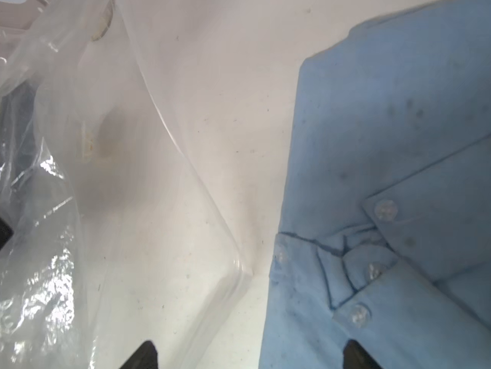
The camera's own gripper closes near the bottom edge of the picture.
**What lateral correction lines the TCP up with the shirt at 447,192? In centimetres, please.**
right 10.5 cm

**the depth at the shirt at 447,192? In centimetres, please.**
13.5 cm

